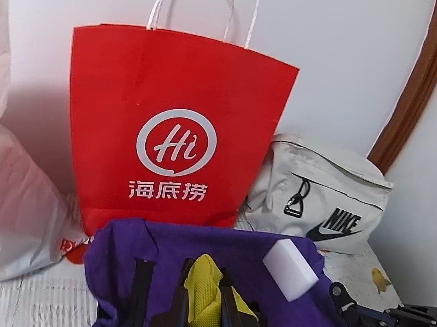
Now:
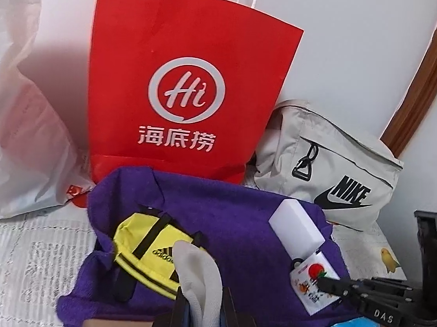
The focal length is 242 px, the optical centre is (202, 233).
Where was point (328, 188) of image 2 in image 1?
[319, 222]
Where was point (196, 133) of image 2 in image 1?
[188, 185]
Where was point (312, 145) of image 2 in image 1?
[304, 181]
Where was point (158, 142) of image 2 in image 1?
[149, 195]
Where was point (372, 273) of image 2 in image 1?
[363, 297]
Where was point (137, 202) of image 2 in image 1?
[132, 255]
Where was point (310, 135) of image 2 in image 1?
[301, 172]
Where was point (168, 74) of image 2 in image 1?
[156, 128]
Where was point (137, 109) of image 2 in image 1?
[125, 165]
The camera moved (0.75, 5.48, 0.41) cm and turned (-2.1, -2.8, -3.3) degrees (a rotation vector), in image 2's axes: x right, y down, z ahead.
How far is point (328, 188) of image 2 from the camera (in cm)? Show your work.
Same point in image 1: (319, 222)
Lens distortion: too large to triangulate
Depth ≈ 36.1 cm
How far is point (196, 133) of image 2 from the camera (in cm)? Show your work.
Same point in image 1: (188, 185)
Lens distortion: too large to triangulate
Depth ≈ 28.3 cm
